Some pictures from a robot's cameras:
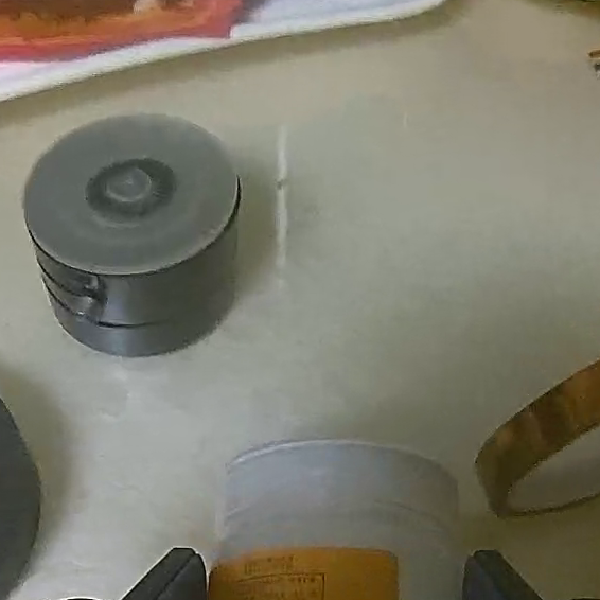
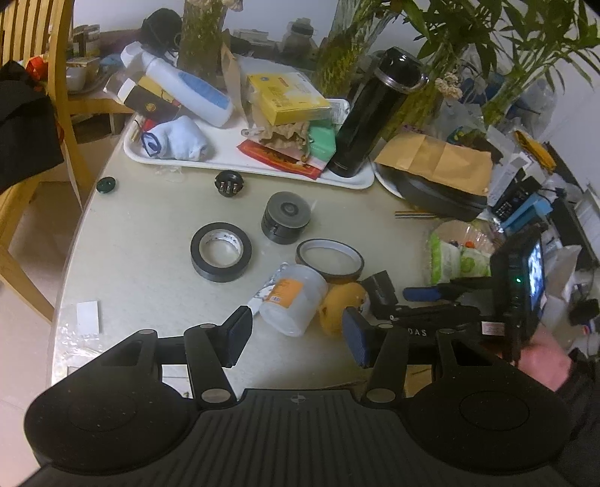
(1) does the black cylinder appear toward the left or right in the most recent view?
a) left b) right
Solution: b
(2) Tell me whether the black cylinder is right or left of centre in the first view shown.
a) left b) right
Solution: a
